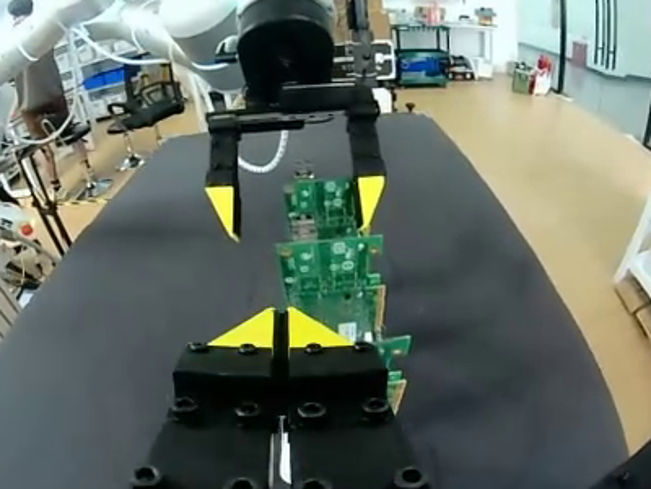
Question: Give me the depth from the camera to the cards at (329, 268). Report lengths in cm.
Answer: Looks like 22.1 centimeters.

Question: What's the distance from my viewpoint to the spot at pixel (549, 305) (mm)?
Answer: It's roughly 313 millimeters from the lens.

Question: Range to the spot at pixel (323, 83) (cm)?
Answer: 24.0 centimeters from the camera.

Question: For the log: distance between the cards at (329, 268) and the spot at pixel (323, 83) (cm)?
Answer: I'd say 13.7 centimeters.

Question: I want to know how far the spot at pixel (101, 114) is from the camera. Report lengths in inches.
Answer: Roughly 151.9 inches.

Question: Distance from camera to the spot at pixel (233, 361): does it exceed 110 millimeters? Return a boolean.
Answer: False

